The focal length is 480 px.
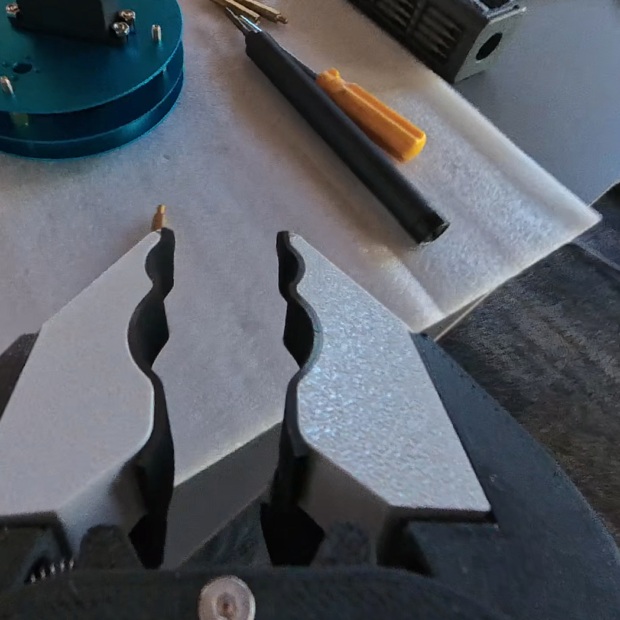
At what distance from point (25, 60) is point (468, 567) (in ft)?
0.762

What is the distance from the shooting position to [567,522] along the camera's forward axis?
0.071 meters

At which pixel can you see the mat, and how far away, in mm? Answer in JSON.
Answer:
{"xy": [219, 175], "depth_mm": 227}

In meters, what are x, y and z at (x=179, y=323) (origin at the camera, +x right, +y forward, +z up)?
(-0.056, 0.189, -0.005)

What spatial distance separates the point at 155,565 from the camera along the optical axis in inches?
6.06

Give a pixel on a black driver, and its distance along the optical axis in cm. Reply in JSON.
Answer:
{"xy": [336, 126], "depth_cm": 24.0}

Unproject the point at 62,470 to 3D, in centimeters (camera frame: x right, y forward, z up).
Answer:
(-3.6, 6.5, -2.3)

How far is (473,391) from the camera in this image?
8.8 centimetres

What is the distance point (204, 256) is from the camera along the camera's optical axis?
0.672ft

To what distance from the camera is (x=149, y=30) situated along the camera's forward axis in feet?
0.674

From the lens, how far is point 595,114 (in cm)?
31.3

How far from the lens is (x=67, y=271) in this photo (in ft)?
0.615

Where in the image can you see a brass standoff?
(158, 217)

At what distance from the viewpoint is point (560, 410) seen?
1058 millimetres
